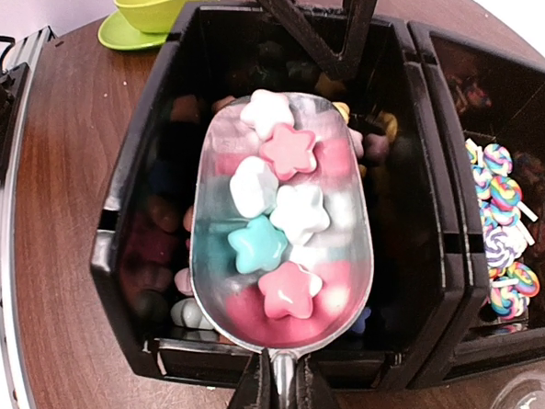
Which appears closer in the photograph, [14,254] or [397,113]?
[397,113]

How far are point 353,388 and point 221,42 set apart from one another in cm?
18.4

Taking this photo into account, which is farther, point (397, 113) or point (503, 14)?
point (503, 14)

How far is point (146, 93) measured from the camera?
0.112 metres

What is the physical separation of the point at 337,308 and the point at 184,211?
0.299 feet

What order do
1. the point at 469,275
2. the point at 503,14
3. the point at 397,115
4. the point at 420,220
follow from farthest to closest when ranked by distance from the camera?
the point at 503,14 > the point at 397,115 > the point at 420,220 > the point at 469,275

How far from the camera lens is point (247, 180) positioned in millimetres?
110

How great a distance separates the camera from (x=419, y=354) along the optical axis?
0.317 ft

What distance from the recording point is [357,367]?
104 mm

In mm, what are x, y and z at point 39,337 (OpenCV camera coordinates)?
(-156, 90, 156)

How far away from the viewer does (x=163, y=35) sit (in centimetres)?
29.1

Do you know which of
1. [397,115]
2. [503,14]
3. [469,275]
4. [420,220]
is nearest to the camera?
[469,275]

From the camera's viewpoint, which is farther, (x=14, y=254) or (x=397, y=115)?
(x=14, y=254)

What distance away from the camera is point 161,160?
119mm

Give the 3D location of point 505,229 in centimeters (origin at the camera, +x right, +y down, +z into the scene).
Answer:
(14.6, 1.7, 15.7)

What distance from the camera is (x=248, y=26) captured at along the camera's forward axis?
0.484 ft

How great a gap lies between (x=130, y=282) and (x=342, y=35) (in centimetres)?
15.2

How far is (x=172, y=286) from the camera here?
0.138 metres

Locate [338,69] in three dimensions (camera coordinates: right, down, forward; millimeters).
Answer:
(34, -70, 149)

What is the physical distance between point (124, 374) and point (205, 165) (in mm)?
136

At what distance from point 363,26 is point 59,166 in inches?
9.80

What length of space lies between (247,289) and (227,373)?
4.5 centimetres

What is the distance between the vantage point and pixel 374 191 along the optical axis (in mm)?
159
